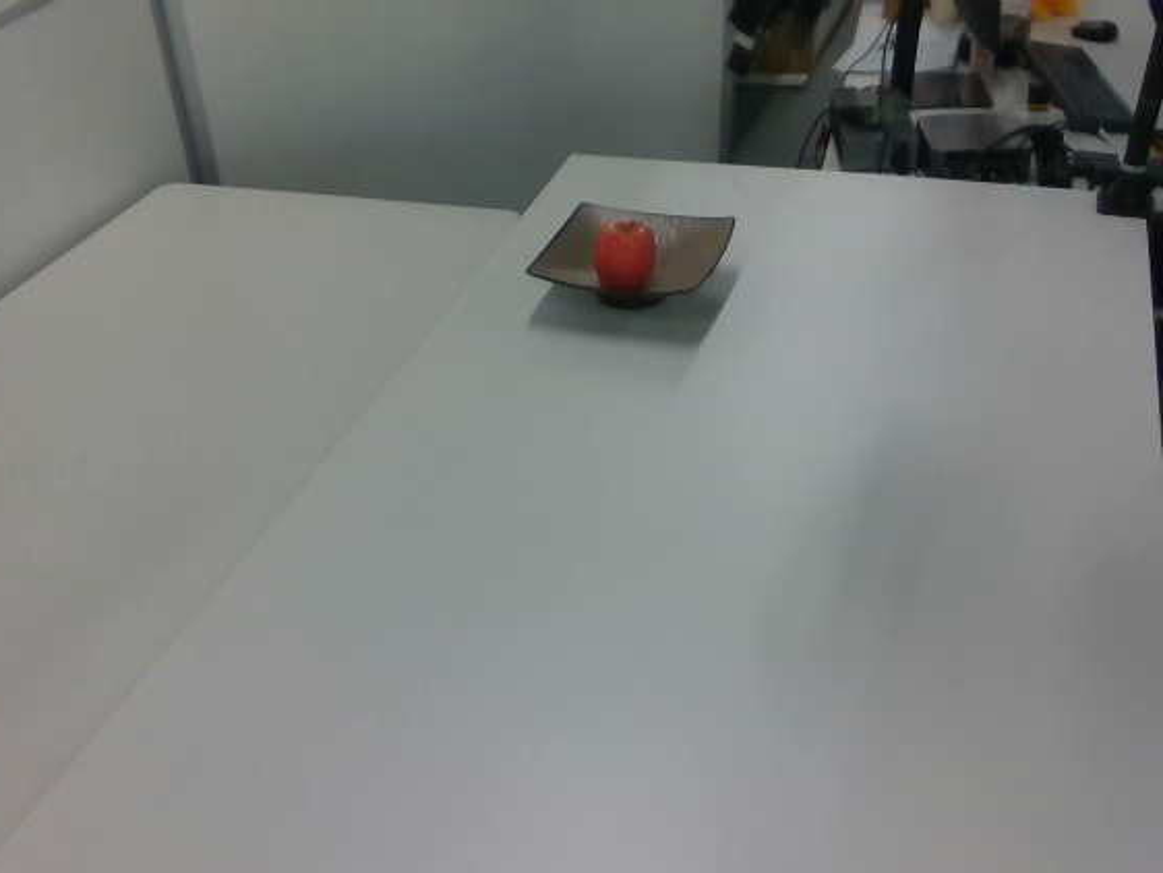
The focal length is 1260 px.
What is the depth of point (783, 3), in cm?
102.5
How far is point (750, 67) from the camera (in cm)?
106.1
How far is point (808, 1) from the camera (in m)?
1.100
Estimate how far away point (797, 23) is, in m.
1.115
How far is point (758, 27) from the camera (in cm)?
101.8
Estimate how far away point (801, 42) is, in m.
1.120
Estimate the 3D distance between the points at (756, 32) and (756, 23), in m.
0.008
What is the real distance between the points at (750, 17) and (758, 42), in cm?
3.0
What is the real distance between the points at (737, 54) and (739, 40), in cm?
1.2
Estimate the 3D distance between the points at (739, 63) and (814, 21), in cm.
10.1
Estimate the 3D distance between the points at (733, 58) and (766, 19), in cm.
4.3
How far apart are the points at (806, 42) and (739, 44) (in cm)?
10.2
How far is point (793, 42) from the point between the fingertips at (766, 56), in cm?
4.4
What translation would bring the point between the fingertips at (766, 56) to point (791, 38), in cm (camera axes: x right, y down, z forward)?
2.7, -2.5, 2.4
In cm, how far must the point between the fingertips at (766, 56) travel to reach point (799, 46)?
4.4
